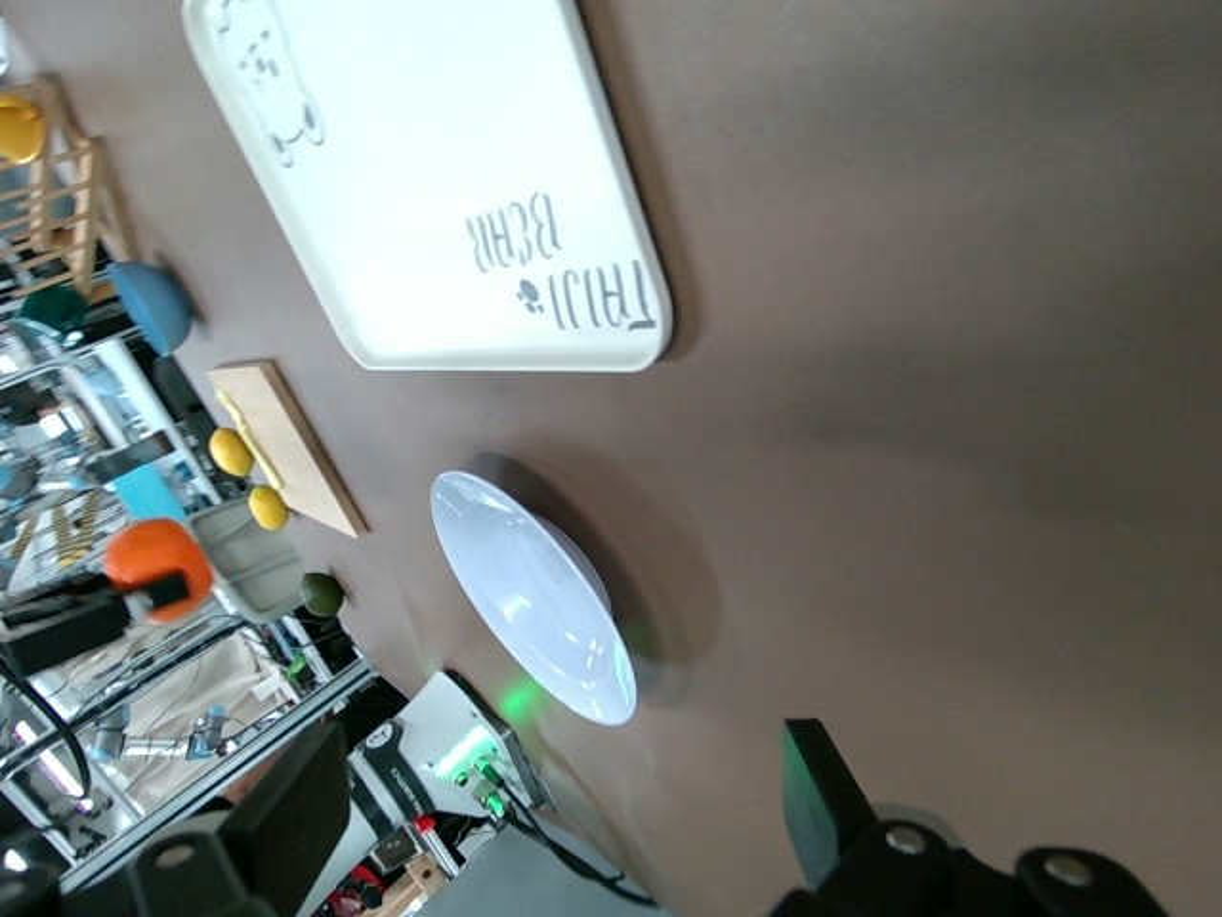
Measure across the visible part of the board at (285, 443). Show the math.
Actual size ≈ 24.8 cm
Edges: (237, 366), (342, 532)
Apparent size = √((342 − 237)² + (532 − 366)²) = 196 px
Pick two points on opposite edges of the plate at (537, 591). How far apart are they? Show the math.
Actual size ≈ 20.7 cm
Edges: (448, 472), (630, 715)
Apparent size = √((630 − 448)² + (715 − 472)²) = 304 px
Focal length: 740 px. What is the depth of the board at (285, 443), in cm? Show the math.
Distance from the camera = focal length × actual size ÷ apparent size = 740 × 24.8 ÷ 196 = 93.6 cm
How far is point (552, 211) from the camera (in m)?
0.338
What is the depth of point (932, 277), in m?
0.227
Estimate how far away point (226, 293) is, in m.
0.834
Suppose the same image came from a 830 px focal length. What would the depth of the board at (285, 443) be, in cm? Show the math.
Distance from the camera = focal length × actual size ÷ apparent size = 830 × 24.8 ÷ 196 = 105.0 cm
